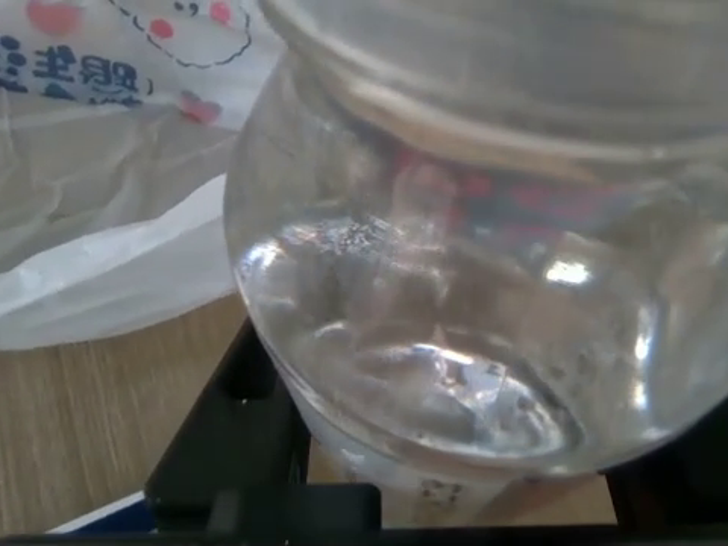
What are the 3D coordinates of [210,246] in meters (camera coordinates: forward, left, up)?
(0.223, 0.067, 0.011)

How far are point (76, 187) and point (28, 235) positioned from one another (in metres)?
0.041

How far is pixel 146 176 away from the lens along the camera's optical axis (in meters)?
0.306

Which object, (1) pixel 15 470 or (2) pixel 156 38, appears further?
(2) pixel 156 38

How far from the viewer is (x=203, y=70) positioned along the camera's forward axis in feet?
1.161

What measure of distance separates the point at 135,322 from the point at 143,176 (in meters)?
0.107

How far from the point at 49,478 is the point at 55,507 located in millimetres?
13

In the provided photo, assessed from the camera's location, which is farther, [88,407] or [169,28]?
[169,28]

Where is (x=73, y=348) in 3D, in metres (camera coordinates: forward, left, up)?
(0.254, 0.143, -0.037)

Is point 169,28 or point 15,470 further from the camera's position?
point 169,28

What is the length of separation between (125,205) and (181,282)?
8.6 centimetres

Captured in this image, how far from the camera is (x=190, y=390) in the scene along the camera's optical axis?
0.268 m

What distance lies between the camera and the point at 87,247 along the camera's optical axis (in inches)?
7.50

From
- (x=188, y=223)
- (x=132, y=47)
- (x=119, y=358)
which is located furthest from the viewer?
(x=132, y=47)

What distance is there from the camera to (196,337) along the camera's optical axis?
28.5cm

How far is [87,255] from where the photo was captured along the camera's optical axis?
19.0 cm

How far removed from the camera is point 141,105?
33.5 cm

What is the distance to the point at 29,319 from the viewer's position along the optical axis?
200mm

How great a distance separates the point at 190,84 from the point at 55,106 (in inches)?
3.36

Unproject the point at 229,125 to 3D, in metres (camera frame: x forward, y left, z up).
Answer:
(0.362, 0.096, 0.106)

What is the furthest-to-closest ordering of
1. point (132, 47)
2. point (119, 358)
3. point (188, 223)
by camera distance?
point (132, 47) > point (119, 358) > point (188, 223)

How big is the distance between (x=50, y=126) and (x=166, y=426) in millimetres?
189

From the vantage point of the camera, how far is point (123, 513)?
175 millimetres
